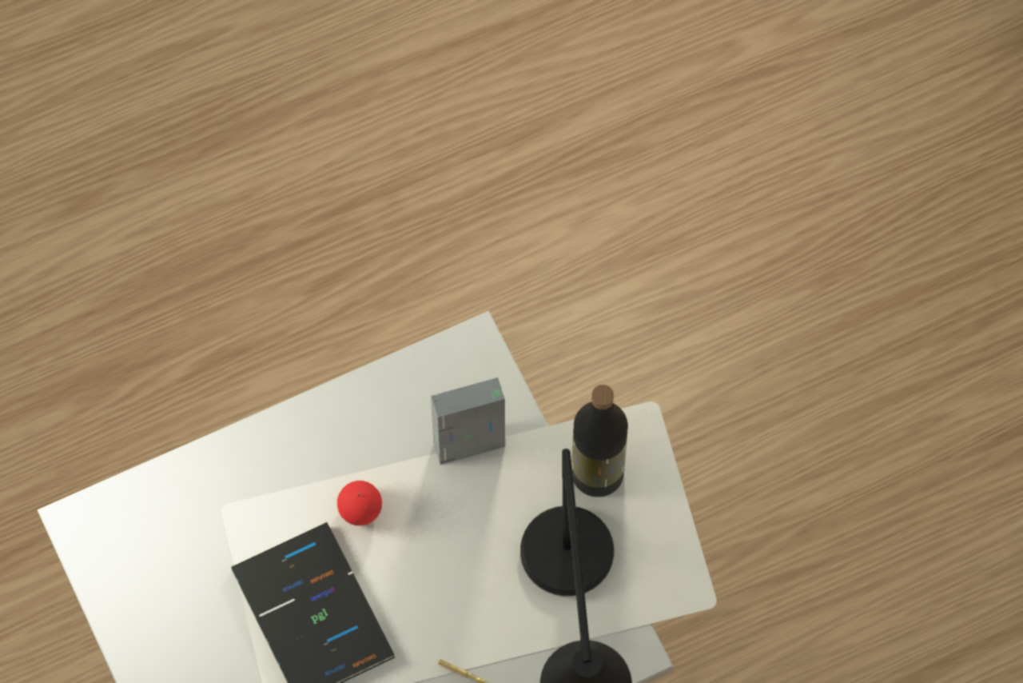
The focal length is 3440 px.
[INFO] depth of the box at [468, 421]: 4.82m
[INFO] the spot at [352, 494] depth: 4.87m
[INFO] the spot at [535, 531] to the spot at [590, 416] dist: 0.25m
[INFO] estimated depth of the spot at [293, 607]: 4.85m
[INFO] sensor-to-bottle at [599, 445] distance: 4.75m
